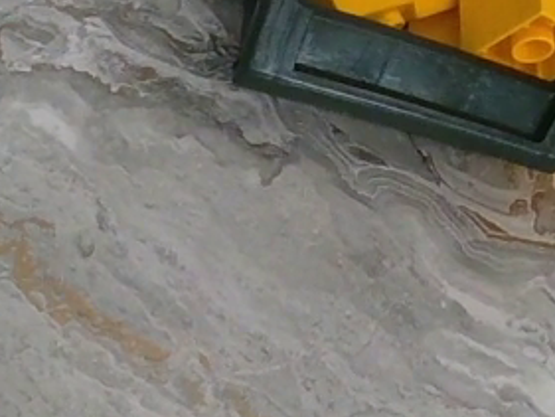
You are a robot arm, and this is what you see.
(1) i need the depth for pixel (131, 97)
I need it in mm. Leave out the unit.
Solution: 244
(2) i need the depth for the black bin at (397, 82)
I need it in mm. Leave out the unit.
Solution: 241
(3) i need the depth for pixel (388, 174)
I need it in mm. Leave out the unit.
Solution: 274
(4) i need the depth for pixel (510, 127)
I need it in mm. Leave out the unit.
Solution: 258
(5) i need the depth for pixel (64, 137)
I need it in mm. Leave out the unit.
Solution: 229
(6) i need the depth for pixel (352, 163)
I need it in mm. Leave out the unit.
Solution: 270
